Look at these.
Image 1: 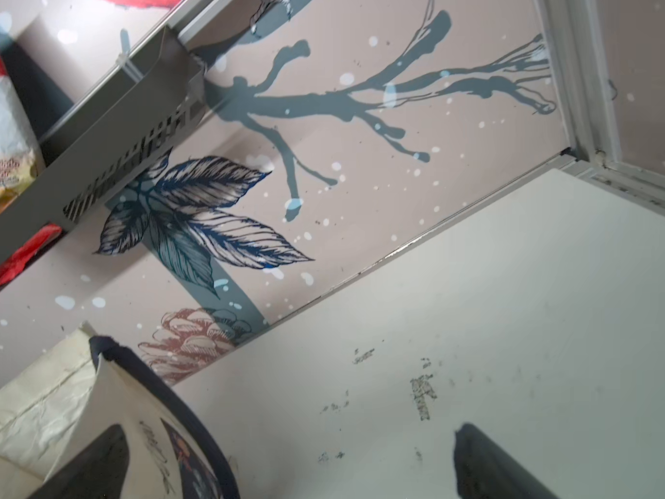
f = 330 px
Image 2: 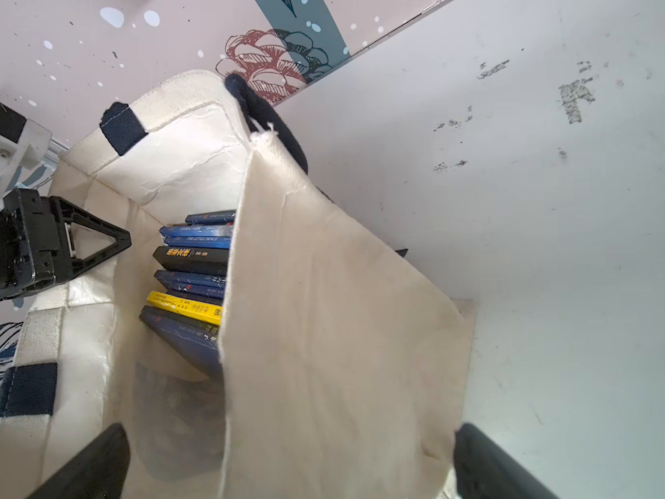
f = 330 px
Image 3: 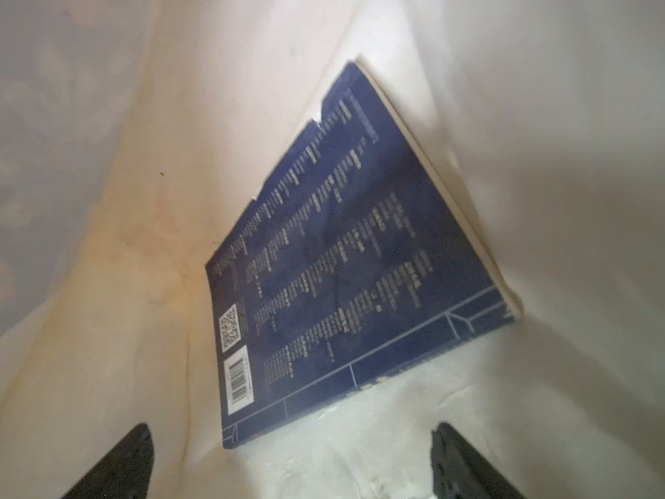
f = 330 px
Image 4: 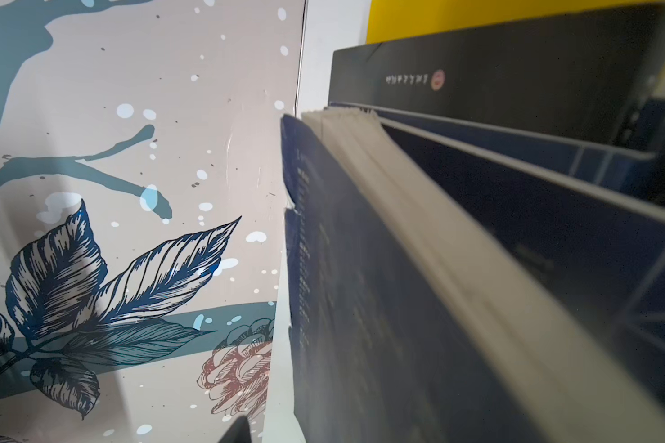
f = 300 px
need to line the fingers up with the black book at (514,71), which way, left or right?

right

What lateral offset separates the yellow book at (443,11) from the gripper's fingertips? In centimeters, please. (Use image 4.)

right: 4.7

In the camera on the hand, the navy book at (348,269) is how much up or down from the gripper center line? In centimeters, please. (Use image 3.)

up: 1.4

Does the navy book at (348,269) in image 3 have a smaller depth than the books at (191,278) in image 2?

Yep

